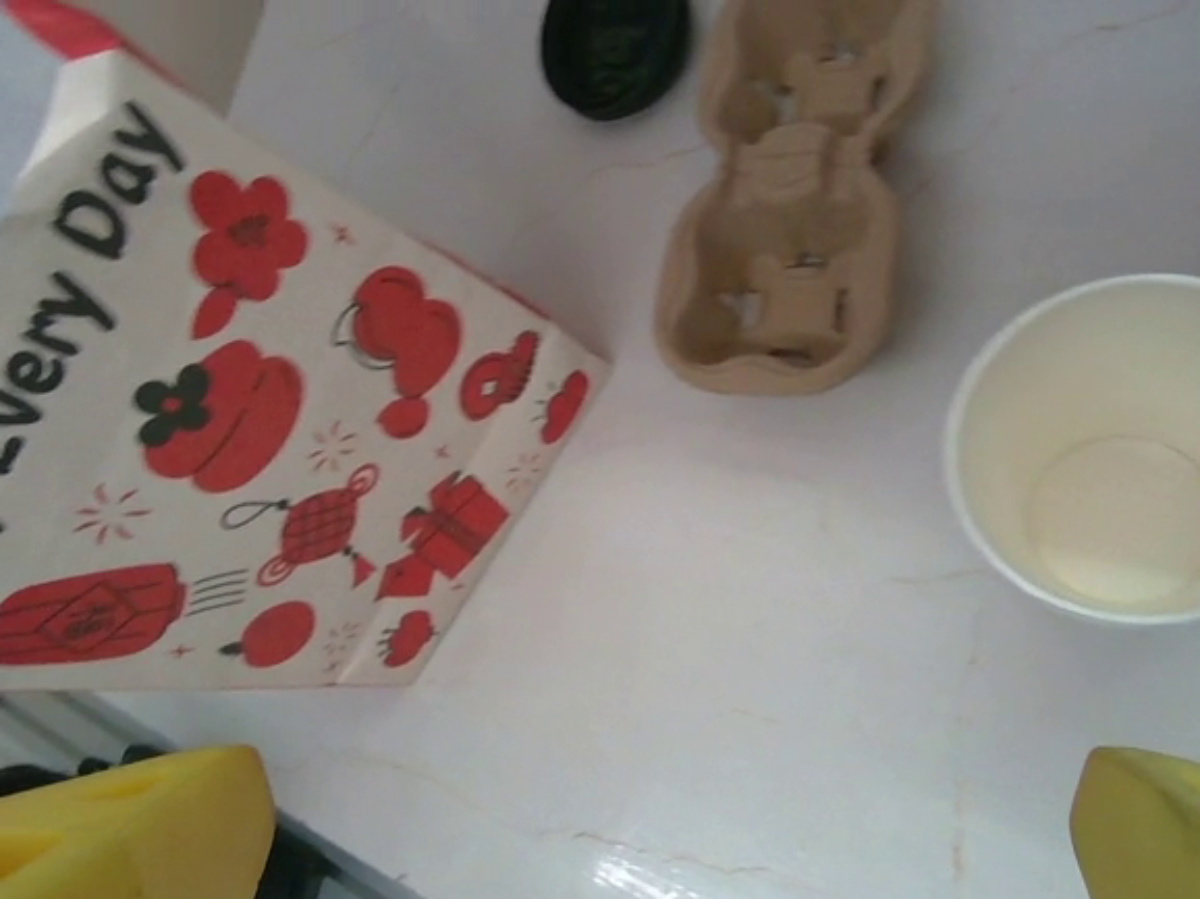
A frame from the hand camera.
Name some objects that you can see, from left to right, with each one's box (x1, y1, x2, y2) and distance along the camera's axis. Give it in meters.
red and white paper bag: [0, 48, 604, 689]; 0.289 m
black plastic lid: [542, 0, 691, 120]; 0.460 m
brown cardboard cup carrier: [656, 0, 934, 394]; 0.390 m

